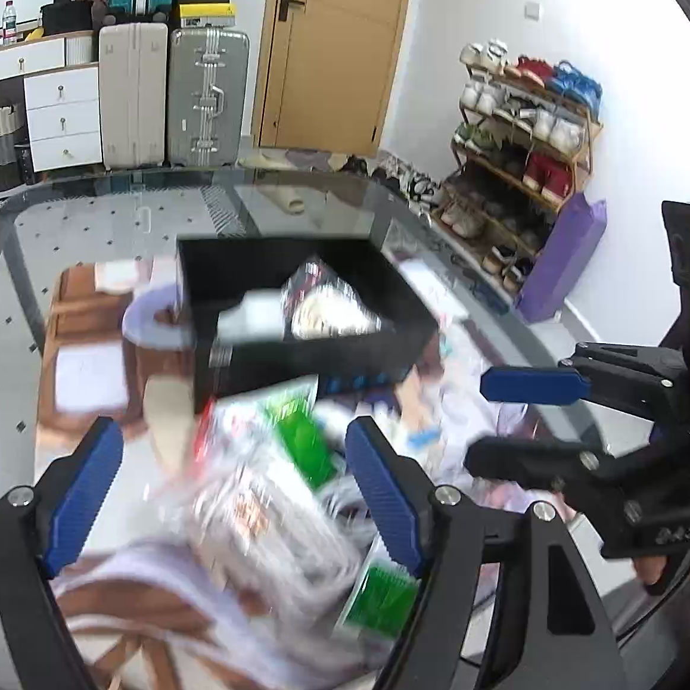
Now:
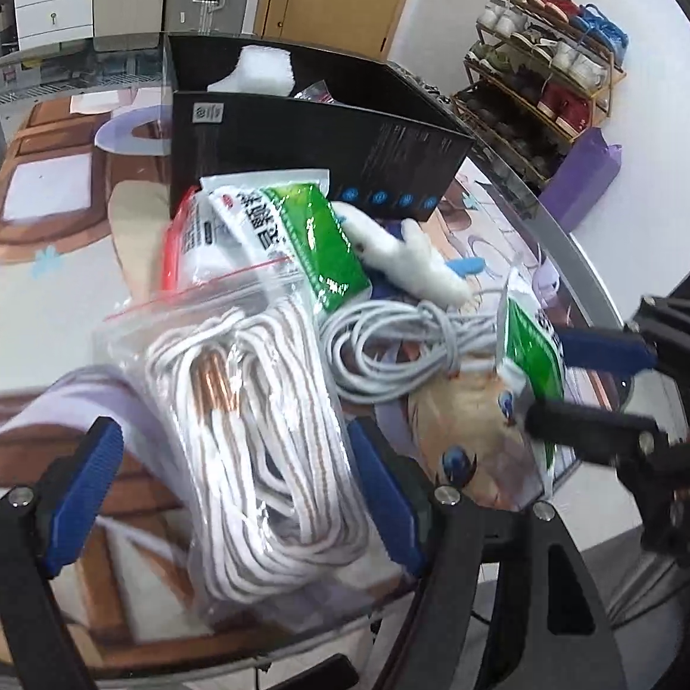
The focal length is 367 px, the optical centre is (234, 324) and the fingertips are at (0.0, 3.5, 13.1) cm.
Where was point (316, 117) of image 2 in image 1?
[303, 348]
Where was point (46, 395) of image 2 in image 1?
[117, 555]
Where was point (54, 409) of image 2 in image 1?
[124, 564]
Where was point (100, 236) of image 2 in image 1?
[141, 430]
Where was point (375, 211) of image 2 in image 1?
[356, 391]
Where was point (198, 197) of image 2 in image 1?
[215, 416]
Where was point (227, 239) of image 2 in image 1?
[238, 452]
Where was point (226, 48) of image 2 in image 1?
[229, 251]
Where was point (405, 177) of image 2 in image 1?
[379, 361]
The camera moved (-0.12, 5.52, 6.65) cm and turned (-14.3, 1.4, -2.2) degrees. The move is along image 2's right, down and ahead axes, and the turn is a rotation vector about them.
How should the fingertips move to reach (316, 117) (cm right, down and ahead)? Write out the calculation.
Same point in image 1: (303, 348)
Lens distortion: too large to triangulate
Estimated depth ≈ 14.3 cm
Right of the camera ≈ 3.6 cm
Down from the camera ≈ -9.3 cm
From the fingertips = (right, down, depth) - fingertips = (3.6, -9.3, 14.3) - (0.0, 3.5, 13.1) = (3.6, -12.8, 1.2) cm
Between the fingers? no
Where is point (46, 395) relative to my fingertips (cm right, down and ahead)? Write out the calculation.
Same point in image 1: (117, 555)
Lens distortion: too large to triangulate
Estimated depth ≈ 13.0 cm
Right of the camera ≈ -7.5 cm
Down from the camera ≈ 2.8 cm
From the fingertips = (right, down, depth) - fingertips = (-7.5, 2.8, 13.0) - (0.0, 3.5, 13.1) = (-7.5, -0.7, -0.1) cm
Between the fingers? no
